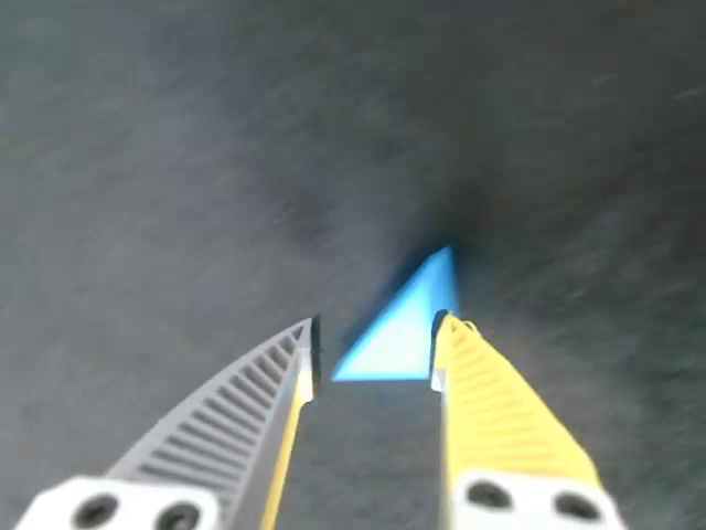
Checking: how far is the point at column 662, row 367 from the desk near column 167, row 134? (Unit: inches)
5.7 inches.
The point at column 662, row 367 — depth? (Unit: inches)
5.0 inches.
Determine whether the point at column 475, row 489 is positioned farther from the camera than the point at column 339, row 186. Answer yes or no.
No.
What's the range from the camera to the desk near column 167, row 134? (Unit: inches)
5.6 inches.
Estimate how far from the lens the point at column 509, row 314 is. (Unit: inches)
5.2 inches.
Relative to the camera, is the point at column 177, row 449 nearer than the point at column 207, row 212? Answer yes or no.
Yes.
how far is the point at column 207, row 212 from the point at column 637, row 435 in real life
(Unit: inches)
5.3 inches.
